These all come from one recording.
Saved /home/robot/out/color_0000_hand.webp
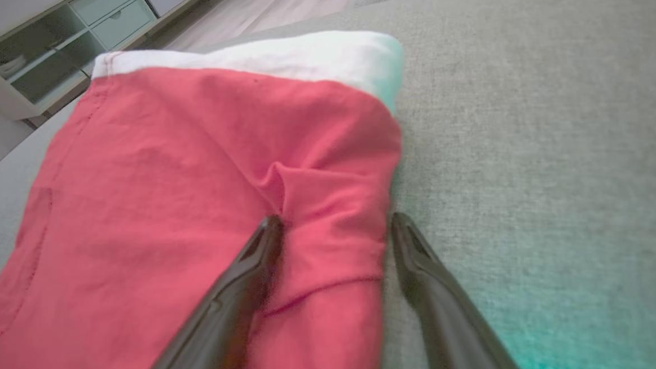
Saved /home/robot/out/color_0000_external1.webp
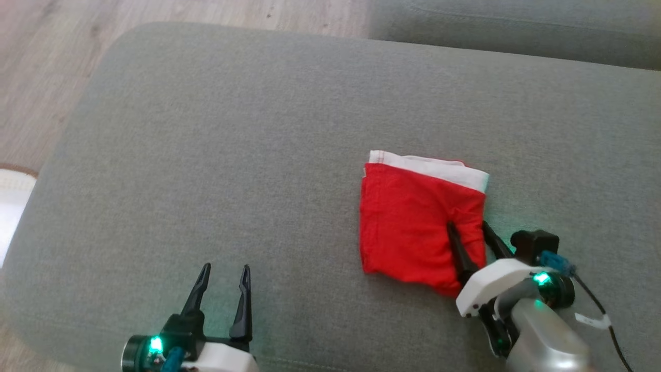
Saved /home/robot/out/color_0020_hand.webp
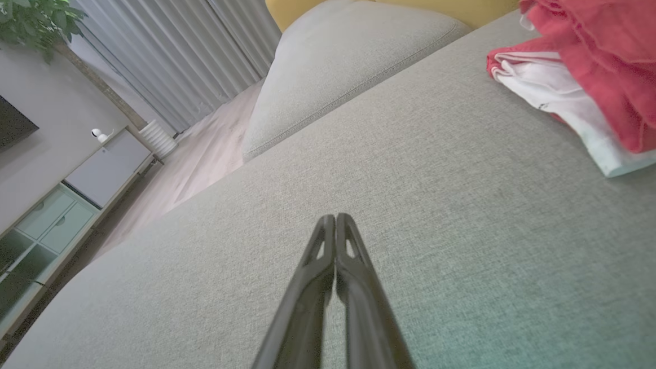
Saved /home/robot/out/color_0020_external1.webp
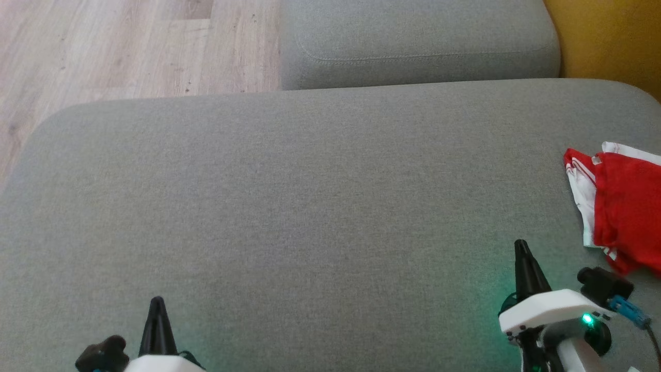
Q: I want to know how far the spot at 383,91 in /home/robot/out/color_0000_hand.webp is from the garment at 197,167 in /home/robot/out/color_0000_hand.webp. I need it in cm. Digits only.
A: 7.7
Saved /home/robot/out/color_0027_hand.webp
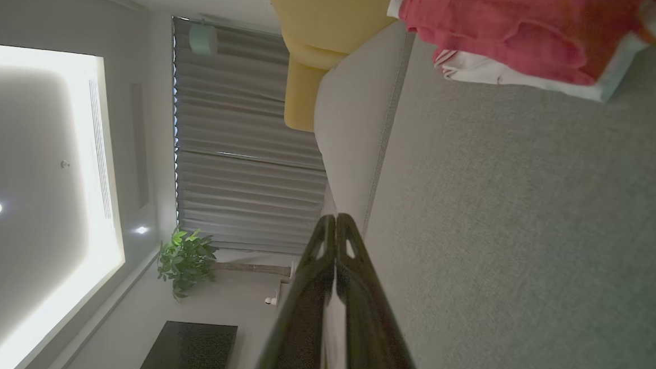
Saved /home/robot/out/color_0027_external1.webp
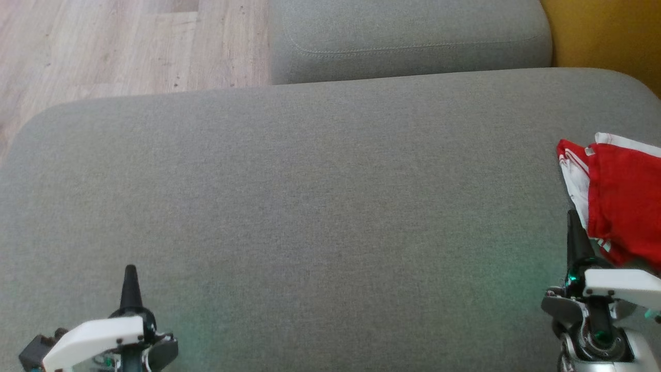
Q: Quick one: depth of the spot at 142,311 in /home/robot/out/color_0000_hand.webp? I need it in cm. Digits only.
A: 8.8
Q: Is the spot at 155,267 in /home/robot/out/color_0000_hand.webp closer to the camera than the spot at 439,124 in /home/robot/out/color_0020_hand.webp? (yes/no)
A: Yes
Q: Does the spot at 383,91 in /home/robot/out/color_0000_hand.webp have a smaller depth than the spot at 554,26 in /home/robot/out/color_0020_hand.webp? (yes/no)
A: Yes
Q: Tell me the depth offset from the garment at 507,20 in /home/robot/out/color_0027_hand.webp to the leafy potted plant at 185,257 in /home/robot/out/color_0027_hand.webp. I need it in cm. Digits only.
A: 314.2
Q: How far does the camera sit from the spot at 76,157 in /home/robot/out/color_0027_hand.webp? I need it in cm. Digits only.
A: 234.7
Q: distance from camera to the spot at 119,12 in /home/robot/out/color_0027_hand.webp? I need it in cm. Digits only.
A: 267.7
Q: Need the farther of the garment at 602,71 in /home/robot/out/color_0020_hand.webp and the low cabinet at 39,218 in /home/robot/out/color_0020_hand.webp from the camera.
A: low cabinet
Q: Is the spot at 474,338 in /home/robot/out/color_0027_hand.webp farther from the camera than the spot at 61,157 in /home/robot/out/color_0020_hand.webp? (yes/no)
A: No
